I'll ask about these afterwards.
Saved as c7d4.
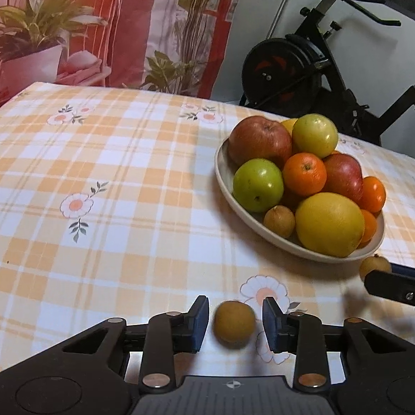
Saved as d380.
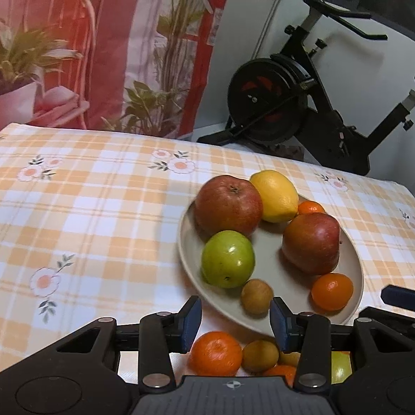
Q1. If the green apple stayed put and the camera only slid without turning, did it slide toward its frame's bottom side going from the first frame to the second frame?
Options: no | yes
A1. no

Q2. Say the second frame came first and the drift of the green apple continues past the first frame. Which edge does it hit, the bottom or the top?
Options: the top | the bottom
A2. the top

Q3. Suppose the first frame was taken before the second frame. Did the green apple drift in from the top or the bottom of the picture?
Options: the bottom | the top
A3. the top

